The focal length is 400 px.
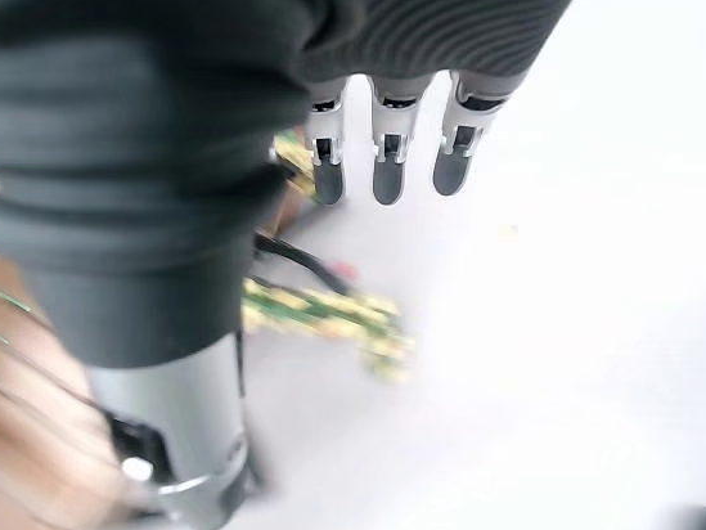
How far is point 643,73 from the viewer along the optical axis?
81.6 centimetres

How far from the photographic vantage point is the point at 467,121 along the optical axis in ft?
0.486

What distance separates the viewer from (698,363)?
22.71 inches

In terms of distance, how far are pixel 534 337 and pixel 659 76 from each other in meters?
0.543

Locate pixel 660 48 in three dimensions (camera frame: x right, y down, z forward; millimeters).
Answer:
(576, -405, 819)

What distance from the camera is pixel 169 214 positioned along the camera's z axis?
62mm

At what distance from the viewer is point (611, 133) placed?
80.0cm

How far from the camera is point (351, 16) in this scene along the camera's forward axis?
7.1 cm

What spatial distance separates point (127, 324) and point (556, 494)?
689mm

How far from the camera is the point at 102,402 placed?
0.087 m

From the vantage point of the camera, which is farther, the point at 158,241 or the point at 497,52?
the point at 497,52

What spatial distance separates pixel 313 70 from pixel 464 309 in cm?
74.1

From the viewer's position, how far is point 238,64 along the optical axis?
0.187ft

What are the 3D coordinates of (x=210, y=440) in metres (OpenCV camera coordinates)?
(-0.037, 0.046, 0.102)

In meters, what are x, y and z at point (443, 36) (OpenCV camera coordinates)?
(0.019, -0.048, 0.091)

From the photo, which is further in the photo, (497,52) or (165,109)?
(497,52)

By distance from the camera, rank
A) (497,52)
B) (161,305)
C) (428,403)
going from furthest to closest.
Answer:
(428,403) → (497,52) → (161,305)

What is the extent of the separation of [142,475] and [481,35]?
141 mm

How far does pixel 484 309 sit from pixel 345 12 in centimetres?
74.5

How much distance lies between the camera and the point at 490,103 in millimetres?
137

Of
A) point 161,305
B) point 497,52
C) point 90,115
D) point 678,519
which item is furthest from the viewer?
point 678,519

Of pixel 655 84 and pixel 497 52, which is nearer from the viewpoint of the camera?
pixel 497 52
